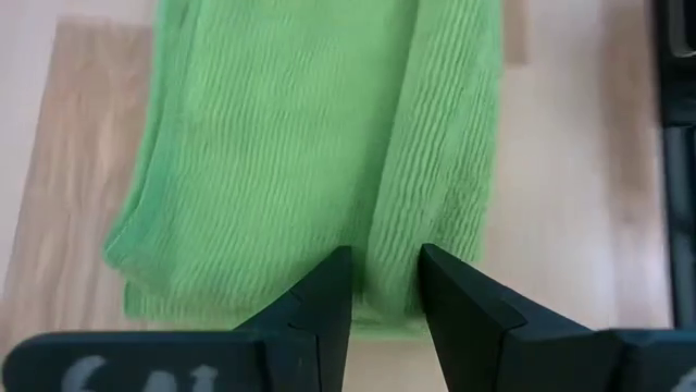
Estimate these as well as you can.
Give me the fingertip distance to the green towel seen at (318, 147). Report lengths in mm. A rough figure will do. Tell me briefly.
Straight-line range from the fingertips to the green towel: 43mm.

